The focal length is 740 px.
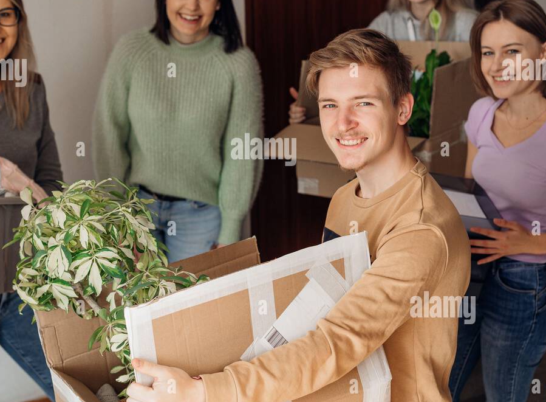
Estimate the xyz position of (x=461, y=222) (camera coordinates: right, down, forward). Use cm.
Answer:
(34, 4, 135)

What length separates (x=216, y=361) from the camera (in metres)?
1.13

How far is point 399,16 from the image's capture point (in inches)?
110

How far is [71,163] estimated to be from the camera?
2.74m

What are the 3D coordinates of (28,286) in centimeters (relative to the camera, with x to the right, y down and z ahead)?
(-42, 15, 127)

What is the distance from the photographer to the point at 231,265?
4.57 ft

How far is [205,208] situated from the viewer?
246 cm

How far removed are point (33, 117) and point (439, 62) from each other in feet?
4.33

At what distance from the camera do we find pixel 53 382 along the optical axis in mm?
1276

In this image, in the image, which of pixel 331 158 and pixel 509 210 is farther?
pixel 331 158

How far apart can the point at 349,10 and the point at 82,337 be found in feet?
7.83

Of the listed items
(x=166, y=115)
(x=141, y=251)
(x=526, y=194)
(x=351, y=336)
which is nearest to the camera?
(x=351, y=336)

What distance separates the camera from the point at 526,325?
196 centimetres

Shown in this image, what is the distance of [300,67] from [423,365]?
6.94ft

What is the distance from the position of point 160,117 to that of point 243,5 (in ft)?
3.01

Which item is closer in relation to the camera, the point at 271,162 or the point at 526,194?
the point at 526,194

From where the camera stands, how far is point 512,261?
1953 mm

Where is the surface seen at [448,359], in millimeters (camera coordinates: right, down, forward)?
(315, 285, 1348)

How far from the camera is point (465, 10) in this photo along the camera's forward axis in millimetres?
2725

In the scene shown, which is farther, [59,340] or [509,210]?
[509,210]

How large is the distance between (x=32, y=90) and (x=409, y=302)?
141 cm

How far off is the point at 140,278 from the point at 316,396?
1.14 feet

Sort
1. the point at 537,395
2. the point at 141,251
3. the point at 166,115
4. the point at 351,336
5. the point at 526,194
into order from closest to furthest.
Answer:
the point at 351,336, the point at 141,251, the point at 526,194, the point at 166,115, the point at 537,395
